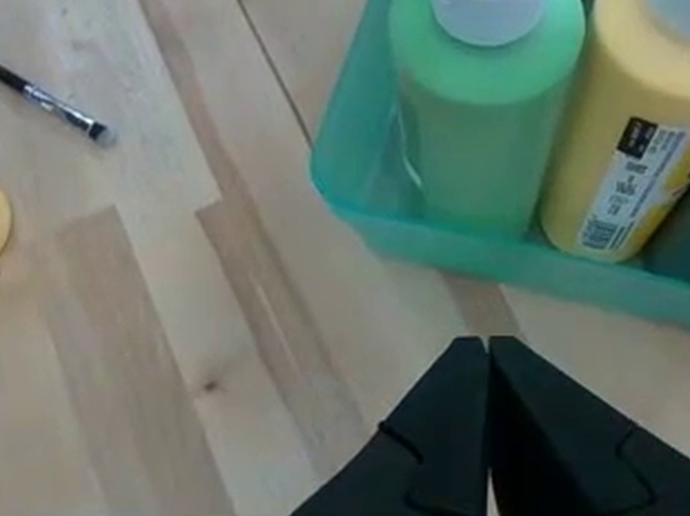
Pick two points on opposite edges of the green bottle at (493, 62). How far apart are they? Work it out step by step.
Actual size ~ 4.5 cm
Opposite edges: (390, 34), (566, 82)
Size in the image = sqrt((566 - 390)**2 + (82 - 34)**2) = 182 px
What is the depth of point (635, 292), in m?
0.259
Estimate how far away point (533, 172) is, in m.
0.223
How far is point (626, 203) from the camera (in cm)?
23.1
